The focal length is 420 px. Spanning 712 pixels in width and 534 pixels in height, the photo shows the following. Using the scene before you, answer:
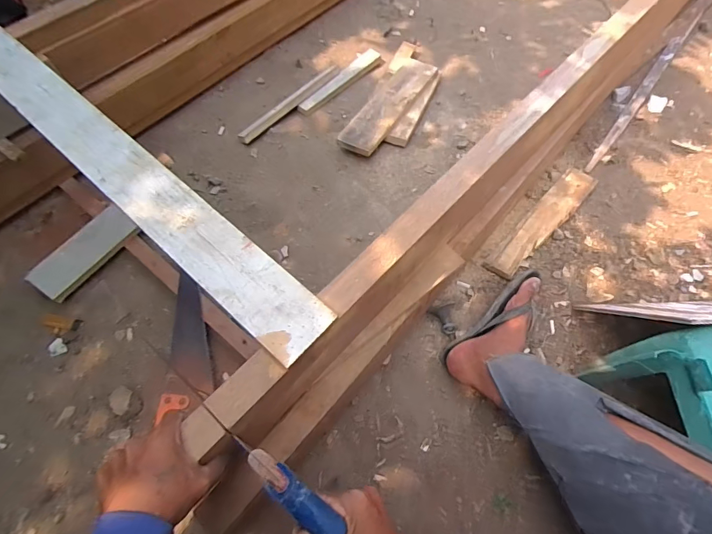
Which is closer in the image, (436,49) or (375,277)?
(375,277)

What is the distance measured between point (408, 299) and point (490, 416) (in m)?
0.276

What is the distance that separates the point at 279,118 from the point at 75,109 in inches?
19.49

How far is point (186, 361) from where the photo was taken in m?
0.766

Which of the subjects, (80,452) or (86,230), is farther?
(86,230)

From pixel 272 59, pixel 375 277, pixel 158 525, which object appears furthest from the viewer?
pixel 272 59

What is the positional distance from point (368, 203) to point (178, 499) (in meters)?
0.710

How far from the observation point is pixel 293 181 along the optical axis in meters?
1.007

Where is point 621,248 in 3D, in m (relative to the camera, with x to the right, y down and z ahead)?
(0.584, -0.039, 0.897)

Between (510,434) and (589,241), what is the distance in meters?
0.461

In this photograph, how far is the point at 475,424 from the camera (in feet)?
2.433

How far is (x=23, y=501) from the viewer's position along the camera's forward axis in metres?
0.659

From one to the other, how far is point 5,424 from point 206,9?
3.159 ft

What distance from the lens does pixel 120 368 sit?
77.0 cm

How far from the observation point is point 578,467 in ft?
1.762

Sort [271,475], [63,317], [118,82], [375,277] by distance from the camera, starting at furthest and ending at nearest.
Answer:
[118,82], [63,317], [375,277], [271,475]

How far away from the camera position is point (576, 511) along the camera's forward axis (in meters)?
0.542

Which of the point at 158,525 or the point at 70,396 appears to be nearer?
the point at 158,525

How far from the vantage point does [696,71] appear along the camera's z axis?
1130 mm

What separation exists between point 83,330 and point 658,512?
95.2 centimetres

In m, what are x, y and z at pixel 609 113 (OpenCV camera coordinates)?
(0.661, -0.399, 1.078)

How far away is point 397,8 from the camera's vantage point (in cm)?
124.6

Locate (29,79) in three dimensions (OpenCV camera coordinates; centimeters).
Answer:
(-50.9, -29.2, 68.1)
